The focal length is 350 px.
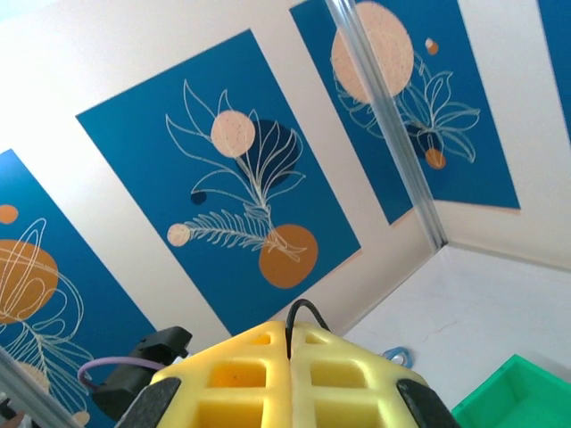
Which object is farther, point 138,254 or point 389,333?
point 389,333

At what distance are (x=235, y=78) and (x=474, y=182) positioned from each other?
0.610 metres

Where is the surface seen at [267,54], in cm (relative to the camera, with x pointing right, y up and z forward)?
(-3.8, 36.6, 80.2)

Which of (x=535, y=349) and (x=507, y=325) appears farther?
(x=507, y=325)

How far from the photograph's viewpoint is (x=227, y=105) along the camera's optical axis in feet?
2.569

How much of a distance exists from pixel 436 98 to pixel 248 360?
2.795 feet

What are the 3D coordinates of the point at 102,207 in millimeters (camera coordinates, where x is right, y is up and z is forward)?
(-369, 14, 708)

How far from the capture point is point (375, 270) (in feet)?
3.263

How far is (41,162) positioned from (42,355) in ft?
1.263

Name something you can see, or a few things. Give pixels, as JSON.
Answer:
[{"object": "black wire", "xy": [291, 318]}]

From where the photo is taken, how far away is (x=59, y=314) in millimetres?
701

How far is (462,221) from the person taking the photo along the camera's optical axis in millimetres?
947

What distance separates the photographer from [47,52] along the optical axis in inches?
25.21

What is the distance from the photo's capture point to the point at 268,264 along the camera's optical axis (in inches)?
33.85

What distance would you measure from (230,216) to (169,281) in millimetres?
197

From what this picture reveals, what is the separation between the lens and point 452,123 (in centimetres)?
79.1

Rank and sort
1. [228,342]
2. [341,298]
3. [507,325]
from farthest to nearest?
[341,298], [507,325], [228,342]

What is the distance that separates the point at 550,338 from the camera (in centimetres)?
62.5
